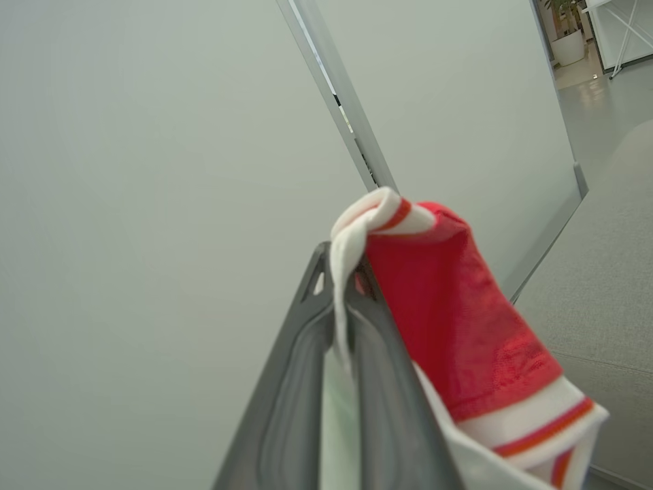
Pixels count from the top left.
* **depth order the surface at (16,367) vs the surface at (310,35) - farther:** The surface at (310,35).
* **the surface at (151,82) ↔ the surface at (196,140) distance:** 0.106 meters.
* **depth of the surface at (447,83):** 0.889 meters.
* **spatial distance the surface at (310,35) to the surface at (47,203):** 0.566 meters.
